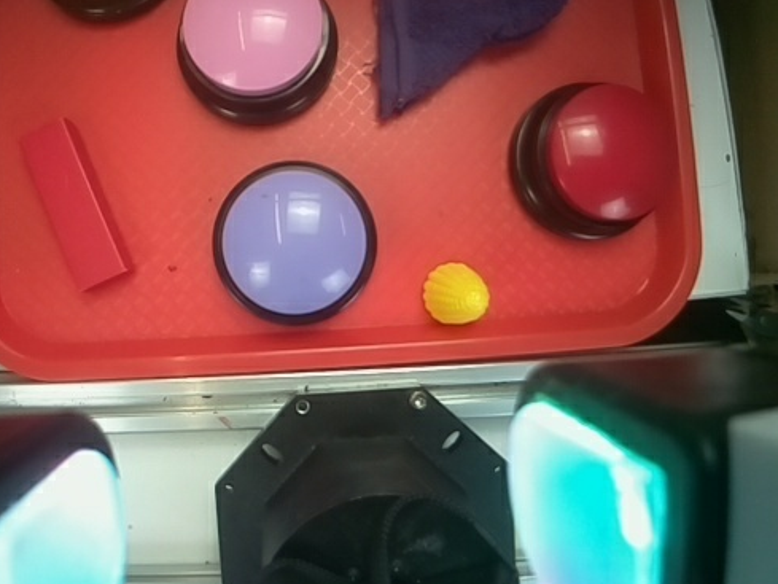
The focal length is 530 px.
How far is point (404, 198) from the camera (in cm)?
29.5
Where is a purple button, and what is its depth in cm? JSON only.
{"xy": [296, 241], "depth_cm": 26.1}
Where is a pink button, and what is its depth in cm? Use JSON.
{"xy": [255, 29], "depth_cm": 26.8}
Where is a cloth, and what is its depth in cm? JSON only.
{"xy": [452, 29], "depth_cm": 28.1}
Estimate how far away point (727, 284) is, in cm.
30.5
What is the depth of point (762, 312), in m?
0.294
